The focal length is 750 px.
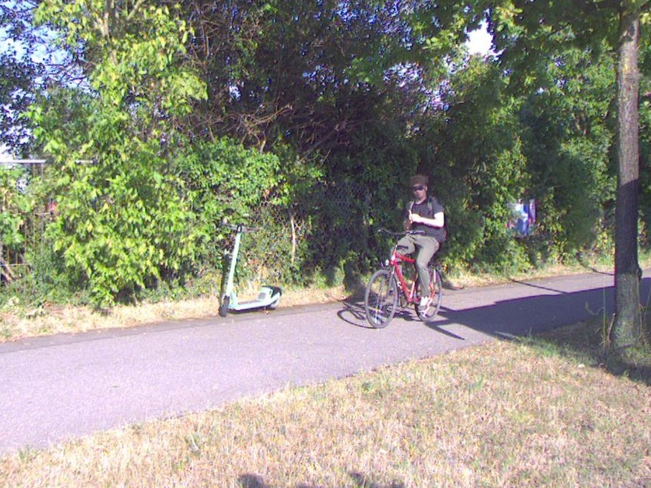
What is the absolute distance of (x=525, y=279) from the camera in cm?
1704

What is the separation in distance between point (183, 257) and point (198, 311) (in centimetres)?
84

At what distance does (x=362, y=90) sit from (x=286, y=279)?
403cm

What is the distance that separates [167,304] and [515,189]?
10.2 meters

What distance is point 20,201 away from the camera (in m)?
8.37

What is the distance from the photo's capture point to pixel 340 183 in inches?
521

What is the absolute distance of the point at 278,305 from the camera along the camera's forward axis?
10556 millimetres

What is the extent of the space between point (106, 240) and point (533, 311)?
6.64 meters

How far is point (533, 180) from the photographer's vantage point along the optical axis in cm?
1914

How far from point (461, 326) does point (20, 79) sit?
7516 millimetres

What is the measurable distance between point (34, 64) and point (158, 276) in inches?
184

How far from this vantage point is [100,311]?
8.48 m

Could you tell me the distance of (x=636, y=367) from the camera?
293 inches

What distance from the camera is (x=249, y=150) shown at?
439 inches

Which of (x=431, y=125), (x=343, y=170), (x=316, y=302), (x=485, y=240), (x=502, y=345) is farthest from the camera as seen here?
(x=485, y=240)

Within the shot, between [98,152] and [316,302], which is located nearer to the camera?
[98,152]

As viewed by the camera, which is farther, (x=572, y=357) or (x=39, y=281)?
(x=39, y=281)

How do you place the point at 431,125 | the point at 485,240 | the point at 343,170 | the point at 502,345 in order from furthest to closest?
the point at 485,240 > the point at 431,125 > the point at 343,170 > the point at 502,345

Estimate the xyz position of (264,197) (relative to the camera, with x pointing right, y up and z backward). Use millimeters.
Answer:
(-989, 714, -11913)

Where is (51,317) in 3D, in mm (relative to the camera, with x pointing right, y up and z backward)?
(-3056, -791, -8069)

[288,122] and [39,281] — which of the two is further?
[288,122]

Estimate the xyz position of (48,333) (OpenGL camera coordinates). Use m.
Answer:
(-2.87, -0.90, -7.47)

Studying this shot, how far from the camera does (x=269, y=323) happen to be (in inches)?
354
